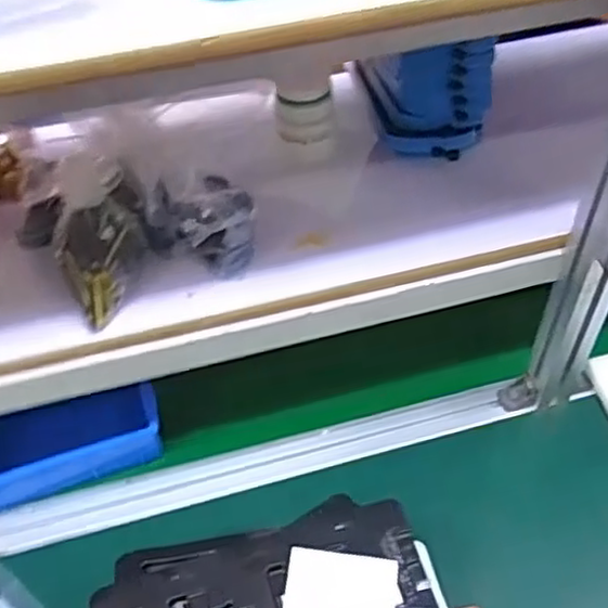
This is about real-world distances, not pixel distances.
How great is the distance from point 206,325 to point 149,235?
0.290 ft

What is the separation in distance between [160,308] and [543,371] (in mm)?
398

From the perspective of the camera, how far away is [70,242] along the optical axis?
23.14 inches

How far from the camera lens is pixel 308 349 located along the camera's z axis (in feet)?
3.396

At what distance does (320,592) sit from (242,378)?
0.461 meters

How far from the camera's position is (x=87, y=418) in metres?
0.790

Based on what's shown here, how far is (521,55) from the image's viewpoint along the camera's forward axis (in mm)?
689

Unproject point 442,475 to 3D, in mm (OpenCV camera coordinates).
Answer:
(152, 188, 787)

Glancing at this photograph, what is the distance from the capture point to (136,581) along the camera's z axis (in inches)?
24.55

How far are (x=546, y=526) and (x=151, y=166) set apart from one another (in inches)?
20.81

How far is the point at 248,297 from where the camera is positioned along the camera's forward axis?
662 mm

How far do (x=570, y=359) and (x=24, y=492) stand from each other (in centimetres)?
57.2

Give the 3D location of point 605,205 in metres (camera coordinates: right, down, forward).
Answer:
(0.237, -0.076, 0.573)

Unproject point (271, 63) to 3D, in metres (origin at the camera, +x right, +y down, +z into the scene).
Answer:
(-0.028, -0.215, 0.682)

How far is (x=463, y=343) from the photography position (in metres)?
0.996

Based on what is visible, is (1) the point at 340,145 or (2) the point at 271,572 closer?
(2) the point at 271,572

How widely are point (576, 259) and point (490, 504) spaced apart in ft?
0.934

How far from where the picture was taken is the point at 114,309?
2.005 feet

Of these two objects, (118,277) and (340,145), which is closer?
(118,277)

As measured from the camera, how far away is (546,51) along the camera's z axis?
682mm
